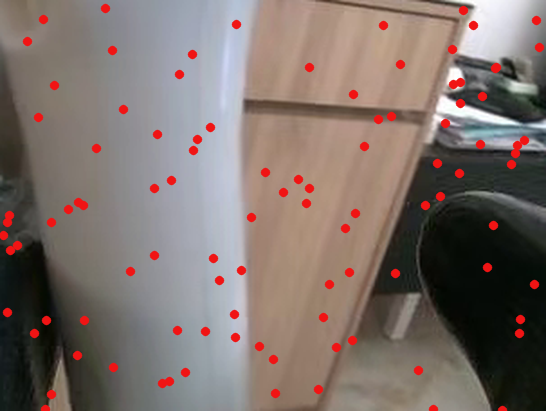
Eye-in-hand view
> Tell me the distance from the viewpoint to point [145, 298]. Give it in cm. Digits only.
7.6
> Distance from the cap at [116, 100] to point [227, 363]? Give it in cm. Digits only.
3.3
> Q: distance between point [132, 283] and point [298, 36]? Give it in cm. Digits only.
95.2
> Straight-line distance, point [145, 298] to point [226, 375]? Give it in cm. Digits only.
1.4
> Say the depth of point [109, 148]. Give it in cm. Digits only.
6.7
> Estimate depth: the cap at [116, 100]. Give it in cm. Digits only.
6.5
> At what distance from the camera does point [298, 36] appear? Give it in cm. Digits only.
99.5
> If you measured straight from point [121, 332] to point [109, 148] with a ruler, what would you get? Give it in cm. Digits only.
2.2
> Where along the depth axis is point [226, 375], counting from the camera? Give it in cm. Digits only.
8.1
